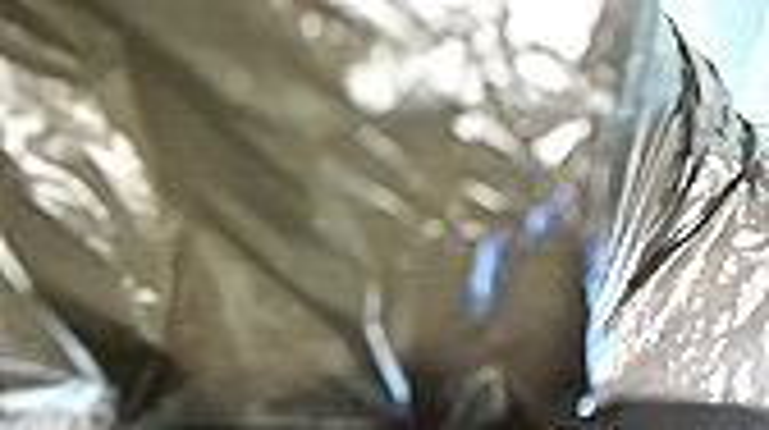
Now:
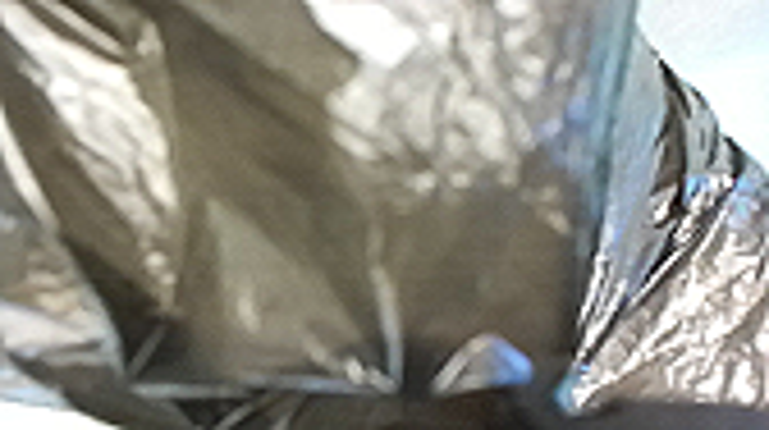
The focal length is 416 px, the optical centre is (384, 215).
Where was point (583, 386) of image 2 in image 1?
out of view
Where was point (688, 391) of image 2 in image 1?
out of view
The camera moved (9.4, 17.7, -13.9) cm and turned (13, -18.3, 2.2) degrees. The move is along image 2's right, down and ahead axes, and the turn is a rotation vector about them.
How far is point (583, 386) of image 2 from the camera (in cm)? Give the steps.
In image 1: out of view, so can't triangulate
Depth ≈ 12.6 cm
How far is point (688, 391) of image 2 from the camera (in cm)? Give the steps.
In image 1: out of view, so can't triangulate
Depth ≈ 13.5 cm
